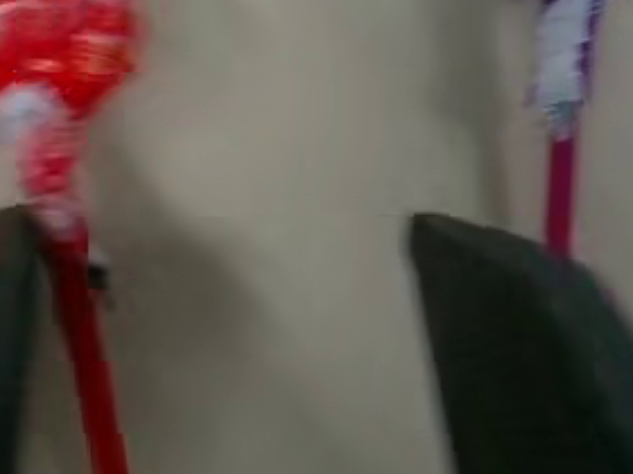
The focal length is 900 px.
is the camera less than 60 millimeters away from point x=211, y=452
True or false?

False.

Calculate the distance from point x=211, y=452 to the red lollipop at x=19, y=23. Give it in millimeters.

Estimated: 56 millimeters.

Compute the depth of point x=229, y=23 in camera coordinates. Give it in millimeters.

It's about 124 millimeters away.

